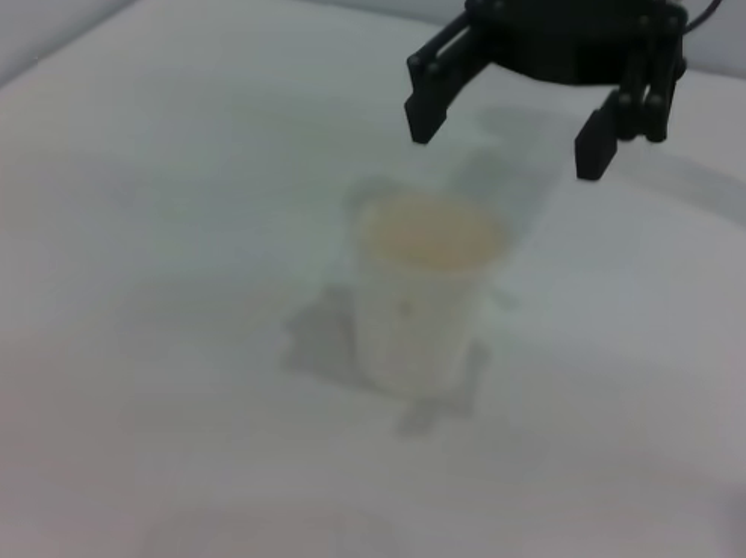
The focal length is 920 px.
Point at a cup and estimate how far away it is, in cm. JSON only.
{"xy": [427, 247], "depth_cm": 43.7}
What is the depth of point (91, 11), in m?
0.78
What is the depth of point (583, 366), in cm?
47.6
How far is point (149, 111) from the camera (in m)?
0.67
